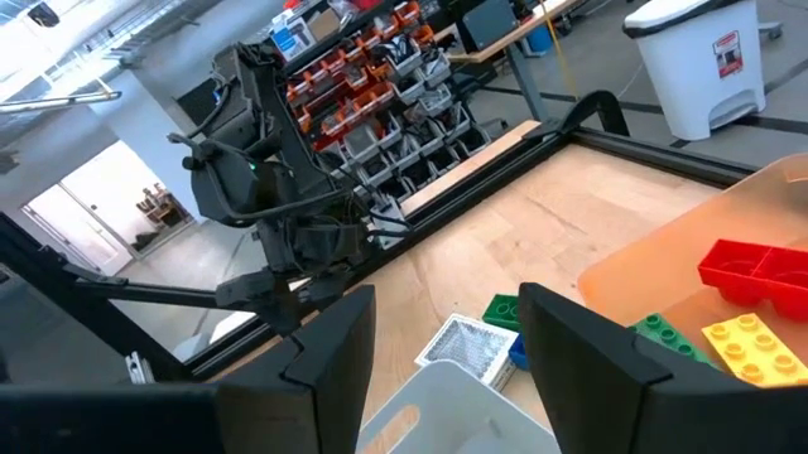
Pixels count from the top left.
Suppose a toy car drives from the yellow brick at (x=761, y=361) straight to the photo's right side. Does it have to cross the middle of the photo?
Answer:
no
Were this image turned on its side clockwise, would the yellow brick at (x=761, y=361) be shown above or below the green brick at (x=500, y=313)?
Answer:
below
